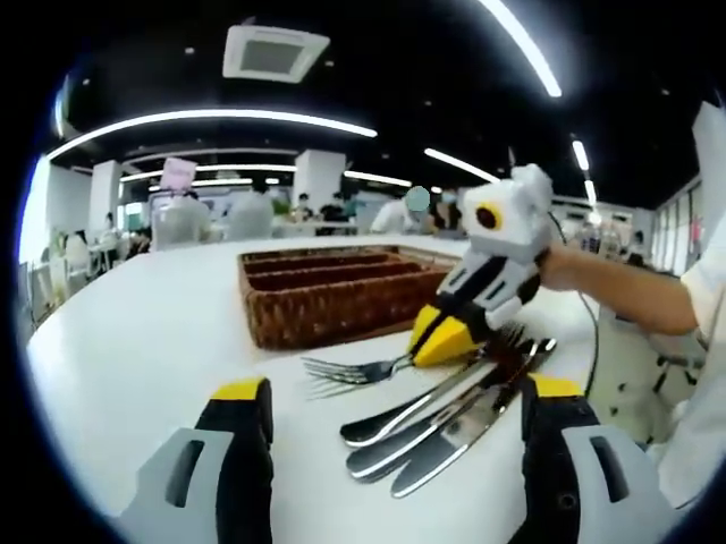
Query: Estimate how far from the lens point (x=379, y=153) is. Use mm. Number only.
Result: 4121
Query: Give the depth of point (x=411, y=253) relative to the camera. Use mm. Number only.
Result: 520
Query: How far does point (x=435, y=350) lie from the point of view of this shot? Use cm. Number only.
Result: 17.2
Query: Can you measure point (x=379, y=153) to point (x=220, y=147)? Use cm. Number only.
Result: 298.2
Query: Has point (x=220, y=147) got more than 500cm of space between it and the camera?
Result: No
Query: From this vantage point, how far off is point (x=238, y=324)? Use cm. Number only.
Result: 21.8
